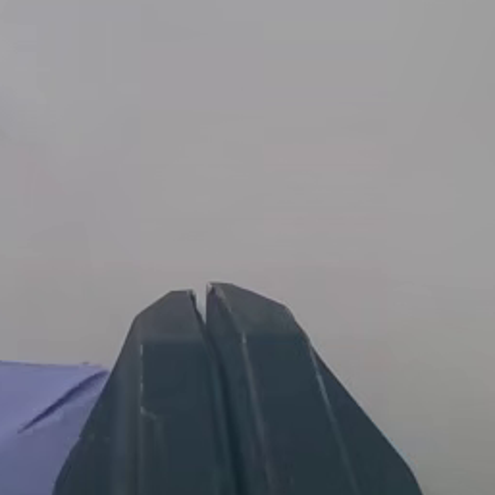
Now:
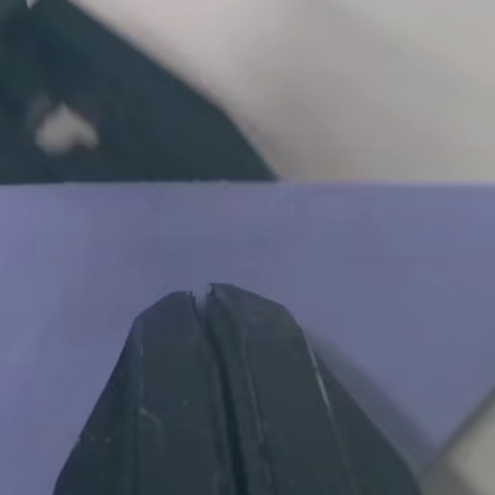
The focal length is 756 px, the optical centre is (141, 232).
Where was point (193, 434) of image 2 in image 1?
on the gripper
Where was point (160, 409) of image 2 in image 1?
on the gripper
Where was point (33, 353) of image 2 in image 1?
out of view
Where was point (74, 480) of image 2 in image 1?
on the gripper
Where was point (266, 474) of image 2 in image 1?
on the gripper
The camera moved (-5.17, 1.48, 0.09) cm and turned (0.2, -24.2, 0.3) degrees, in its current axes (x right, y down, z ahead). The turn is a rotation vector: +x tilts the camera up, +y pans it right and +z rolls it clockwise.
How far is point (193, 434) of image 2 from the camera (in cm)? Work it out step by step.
Match in image 1: it moves with the camera, so can't triangulate
Depth: about 6.5 cm
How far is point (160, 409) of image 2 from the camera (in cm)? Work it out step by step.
Match in image 1: it moves with the camera, so can't triangulate
Depth: about 6.8 cm
